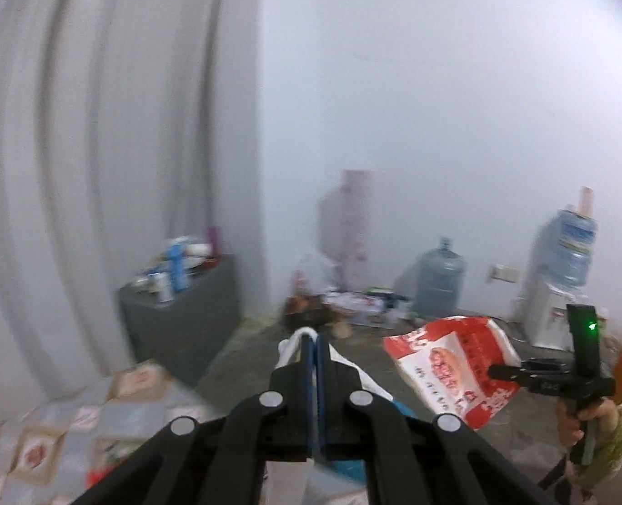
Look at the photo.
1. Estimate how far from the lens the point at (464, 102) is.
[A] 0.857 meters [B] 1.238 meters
[B] 1.238 meters
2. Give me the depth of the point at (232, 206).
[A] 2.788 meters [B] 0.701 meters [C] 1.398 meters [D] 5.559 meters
[C] 1.398 meters
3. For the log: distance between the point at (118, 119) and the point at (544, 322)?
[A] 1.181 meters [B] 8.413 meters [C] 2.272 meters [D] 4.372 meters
[C] 2.272 meters
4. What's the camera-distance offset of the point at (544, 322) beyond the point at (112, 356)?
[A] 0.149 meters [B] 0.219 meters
[B] 0.219 meters
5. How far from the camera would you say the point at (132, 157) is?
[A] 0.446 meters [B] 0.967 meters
[B] 0.967 meters
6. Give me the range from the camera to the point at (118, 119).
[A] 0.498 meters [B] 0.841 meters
[B] 0.841 meters
